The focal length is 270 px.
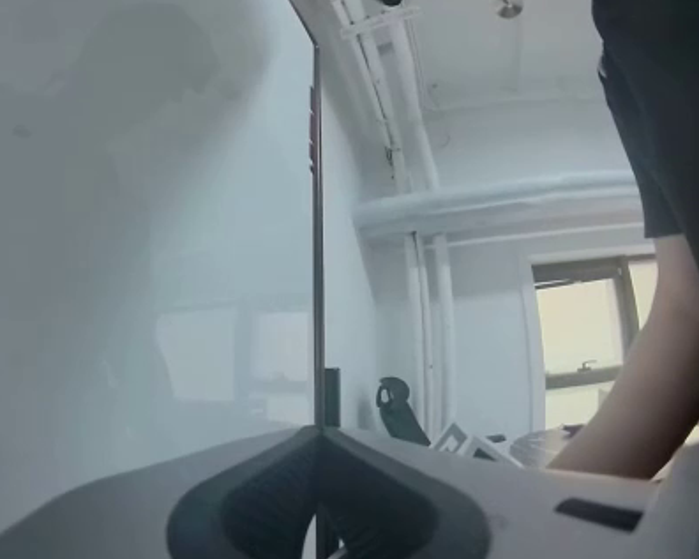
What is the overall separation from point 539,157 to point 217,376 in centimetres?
240.8

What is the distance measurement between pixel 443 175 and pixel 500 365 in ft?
4.623

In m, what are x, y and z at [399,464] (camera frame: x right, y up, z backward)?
(0.017, -0.058, -0.073)

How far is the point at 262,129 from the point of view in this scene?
22.2 cm

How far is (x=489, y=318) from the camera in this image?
1.741 m

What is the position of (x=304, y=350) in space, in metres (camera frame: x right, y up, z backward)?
(-0.043, -0.069, -0.248)

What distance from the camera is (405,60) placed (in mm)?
1323

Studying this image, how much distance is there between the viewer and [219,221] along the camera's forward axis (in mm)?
162

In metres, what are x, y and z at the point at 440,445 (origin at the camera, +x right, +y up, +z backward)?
(0.079, -0.137, -0.195)

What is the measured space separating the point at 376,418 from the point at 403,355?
1.609 feet

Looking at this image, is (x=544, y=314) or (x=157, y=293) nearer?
(x=157, y=293)

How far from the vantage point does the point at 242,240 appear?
0.183 m

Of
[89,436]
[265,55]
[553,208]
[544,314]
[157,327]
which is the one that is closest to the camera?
[89,436]

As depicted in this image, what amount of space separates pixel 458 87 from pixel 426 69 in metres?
0.340

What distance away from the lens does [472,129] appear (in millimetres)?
1942

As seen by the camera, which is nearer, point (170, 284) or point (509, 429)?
point (170, 284)

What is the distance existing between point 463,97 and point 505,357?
2.131 meters

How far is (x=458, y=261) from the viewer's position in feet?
6.238

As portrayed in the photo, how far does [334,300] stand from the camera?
125.0 cm

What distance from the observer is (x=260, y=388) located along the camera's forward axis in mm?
180

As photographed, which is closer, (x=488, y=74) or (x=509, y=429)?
(x=509, y=429)

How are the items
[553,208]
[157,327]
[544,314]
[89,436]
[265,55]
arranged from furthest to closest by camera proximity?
1. [544,314]
2. [553,208]
3. [265,55]
4. [157,327]
5. [89,436]

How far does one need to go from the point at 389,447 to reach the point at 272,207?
0.677 ft
